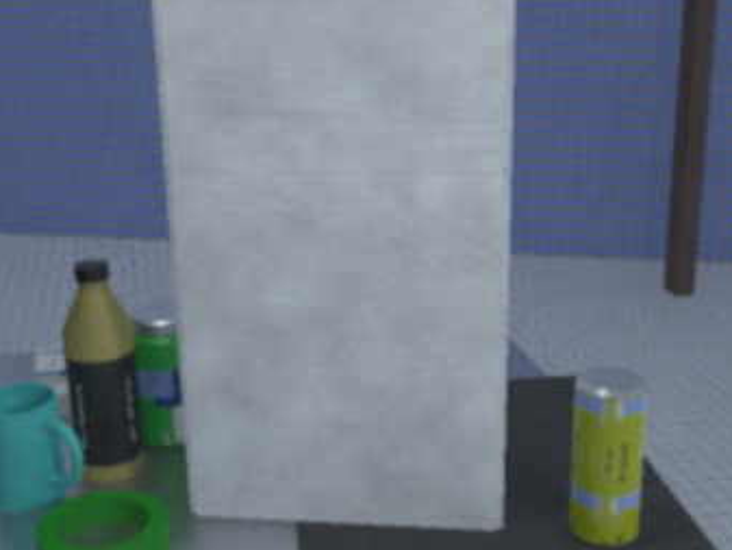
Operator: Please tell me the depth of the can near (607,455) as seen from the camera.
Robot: Roughly 81.0 cm.
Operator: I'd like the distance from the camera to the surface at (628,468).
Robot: Roughly 81.6 cm.
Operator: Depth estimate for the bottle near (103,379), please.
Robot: Roughly 92.2 cm.
